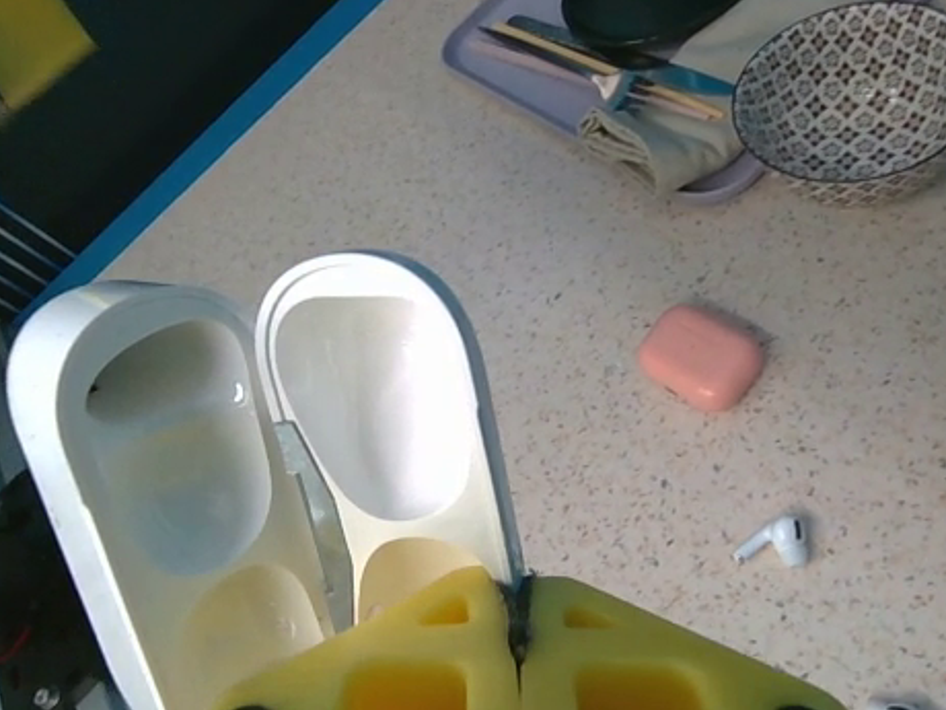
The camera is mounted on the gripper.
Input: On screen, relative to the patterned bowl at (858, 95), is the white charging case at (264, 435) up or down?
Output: down
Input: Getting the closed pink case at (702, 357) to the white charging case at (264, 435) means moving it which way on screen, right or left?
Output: left
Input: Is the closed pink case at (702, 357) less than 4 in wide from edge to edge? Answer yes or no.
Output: yes
